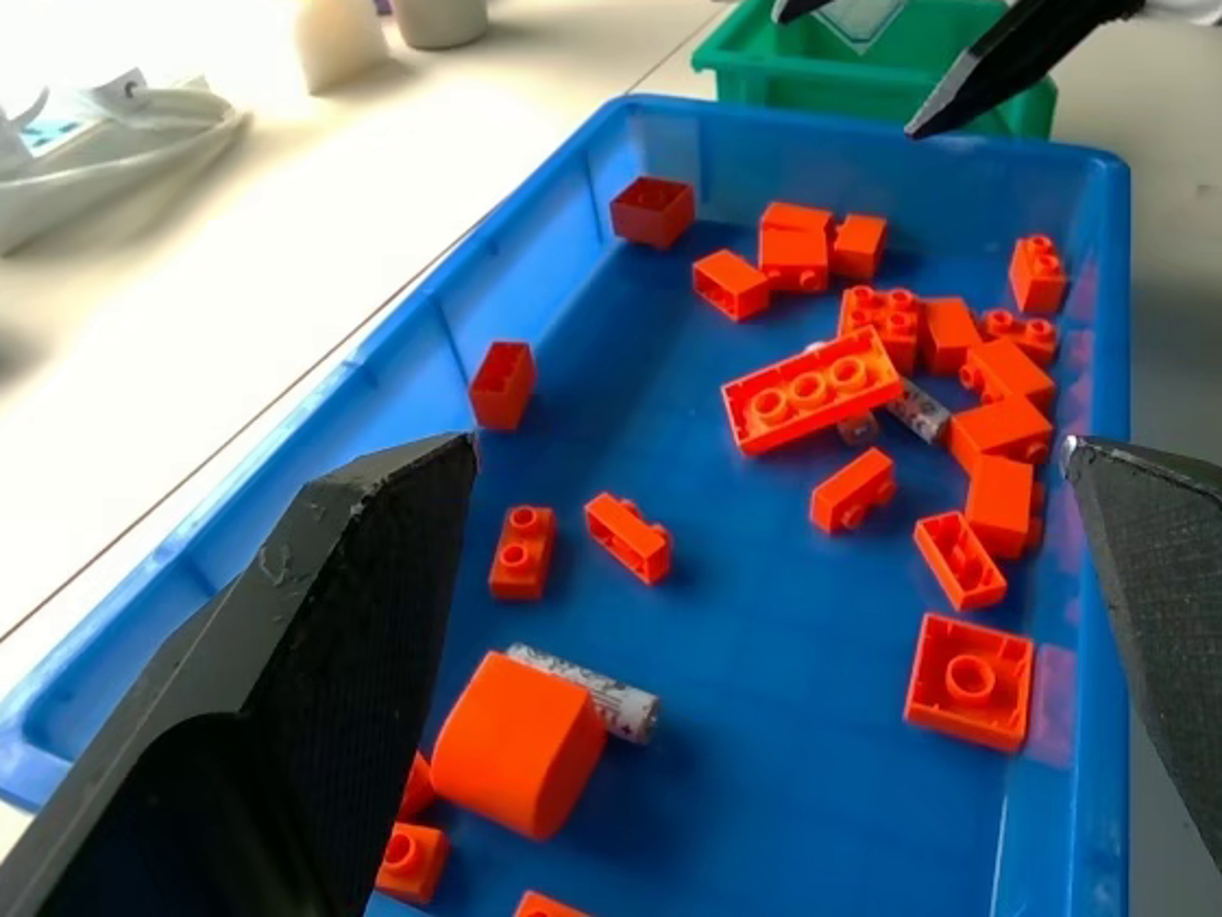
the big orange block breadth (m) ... 0.038
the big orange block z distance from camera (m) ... 0.200
